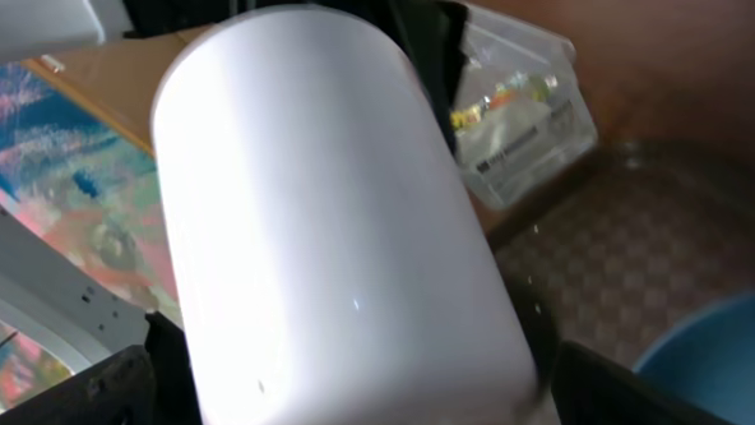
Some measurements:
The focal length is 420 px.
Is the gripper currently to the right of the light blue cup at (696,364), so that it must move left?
No.

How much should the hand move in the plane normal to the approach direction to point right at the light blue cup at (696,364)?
17.0 cm to the right, 7.0 cm down.

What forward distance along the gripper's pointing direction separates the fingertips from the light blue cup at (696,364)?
About 8.2 cm.

